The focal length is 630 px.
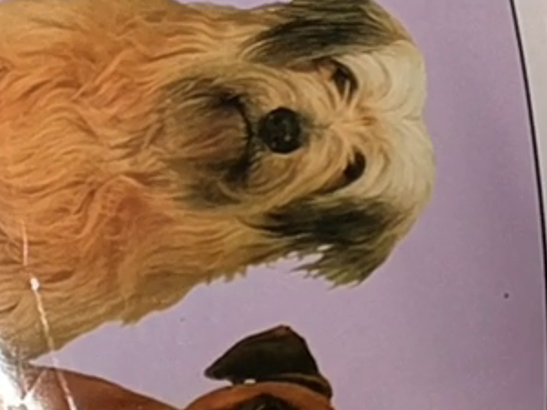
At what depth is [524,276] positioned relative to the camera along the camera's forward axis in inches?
3.72

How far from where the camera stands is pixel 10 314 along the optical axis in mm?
88

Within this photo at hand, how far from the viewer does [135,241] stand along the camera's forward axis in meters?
0.090

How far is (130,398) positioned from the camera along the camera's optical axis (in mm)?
89

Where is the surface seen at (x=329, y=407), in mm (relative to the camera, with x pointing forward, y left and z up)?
(92, -8, -31)

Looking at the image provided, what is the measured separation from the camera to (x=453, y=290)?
0.094m

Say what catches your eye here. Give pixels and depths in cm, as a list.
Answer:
- cover [223,170]: 9.1 cm

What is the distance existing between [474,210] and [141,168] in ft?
0.169

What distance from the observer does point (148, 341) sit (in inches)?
3.54

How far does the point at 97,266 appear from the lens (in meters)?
0.089

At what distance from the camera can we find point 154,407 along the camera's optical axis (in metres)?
0.089

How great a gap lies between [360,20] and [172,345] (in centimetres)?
5.7

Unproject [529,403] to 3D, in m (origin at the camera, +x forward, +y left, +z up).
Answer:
(0.094, -0.042, -0.033)

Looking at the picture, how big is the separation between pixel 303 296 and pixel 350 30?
4.2 centimetres

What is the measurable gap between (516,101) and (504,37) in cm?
1.1
